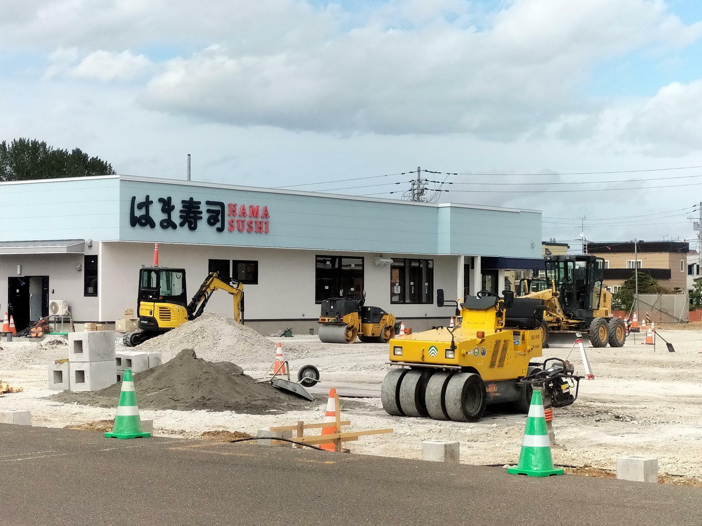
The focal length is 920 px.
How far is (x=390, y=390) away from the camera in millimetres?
15602

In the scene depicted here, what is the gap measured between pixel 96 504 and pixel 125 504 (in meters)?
0.25

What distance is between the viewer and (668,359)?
2848 cm

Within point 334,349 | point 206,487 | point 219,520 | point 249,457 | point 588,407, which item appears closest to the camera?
point 219,520

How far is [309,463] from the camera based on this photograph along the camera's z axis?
10.0m

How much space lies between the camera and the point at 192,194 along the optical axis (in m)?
37.9

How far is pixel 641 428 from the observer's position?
47.7 ft

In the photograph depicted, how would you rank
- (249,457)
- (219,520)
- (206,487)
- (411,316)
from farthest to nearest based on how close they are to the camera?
(411,316), (249,457), (206,487), (219,520)

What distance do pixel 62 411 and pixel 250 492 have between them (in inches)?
363

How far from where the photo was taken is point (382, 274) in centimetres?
4600

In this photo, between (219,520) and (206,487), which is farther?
(206,487)

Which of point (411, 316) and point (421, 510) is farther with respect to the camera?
point (411, 316)

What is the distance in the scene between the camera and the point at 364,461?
33.7ft

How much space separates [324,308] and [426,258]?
13.1 m

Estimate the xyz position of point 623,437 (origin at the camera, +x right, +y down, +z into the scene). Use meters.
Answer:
(4.02, 2.57, 13.62)

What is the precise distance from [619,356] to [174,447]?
21.0 metres

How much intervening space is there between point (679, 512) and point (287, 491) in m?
3.39

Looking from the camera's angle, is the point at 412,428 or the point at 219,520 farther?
the point at 412,428

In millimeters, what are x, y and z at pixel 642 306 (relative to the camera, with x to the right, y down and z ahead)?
(19922, 2997, 63096)

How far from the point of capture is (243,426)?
14.7m

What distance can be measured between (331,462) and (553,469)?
2.40 metres

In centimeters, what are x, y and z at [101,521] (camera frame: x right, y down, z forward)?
(-196, 203, 726)

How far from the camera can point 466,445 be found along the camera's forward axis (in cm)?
1294
